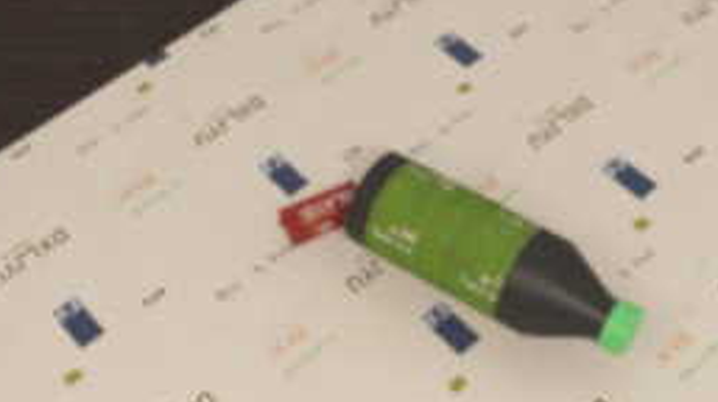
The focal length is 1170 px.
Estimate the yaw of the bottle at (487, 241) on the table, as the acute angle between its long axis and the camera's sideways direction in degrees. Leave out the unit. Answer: 36
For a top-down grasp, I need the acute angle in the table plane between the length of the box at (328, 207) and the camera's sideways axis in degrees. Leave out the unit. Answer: 24
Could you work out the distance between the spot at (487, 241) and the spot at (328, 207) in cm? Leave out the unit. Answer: 12
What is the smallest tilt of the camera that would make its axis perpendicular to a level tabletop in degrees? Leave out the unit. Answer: 36
